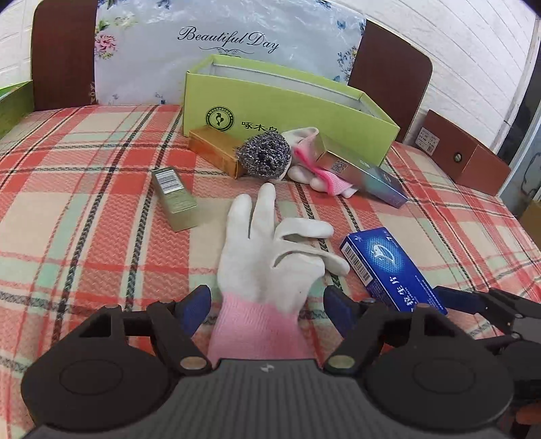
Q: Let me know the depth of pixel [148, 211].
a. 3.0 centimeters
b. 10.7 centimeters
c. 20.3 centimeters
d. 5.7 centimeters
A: c
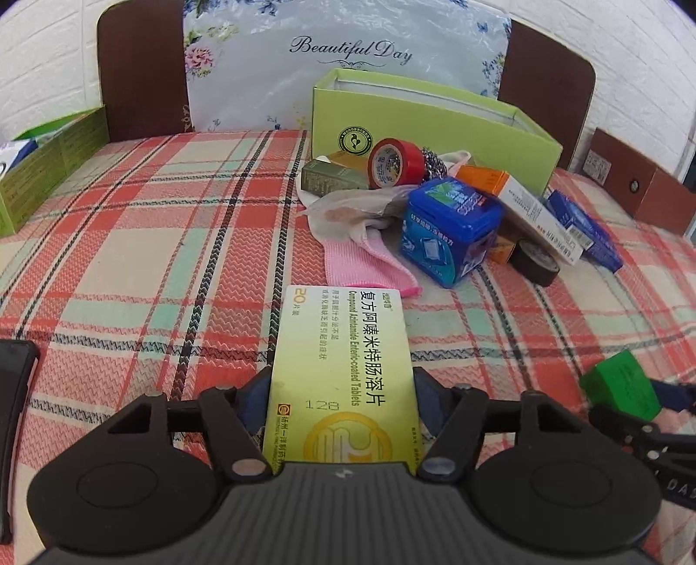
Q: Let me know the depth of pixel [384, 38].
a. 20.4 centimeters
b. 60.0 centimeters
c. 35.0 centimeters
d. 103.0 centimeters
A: c
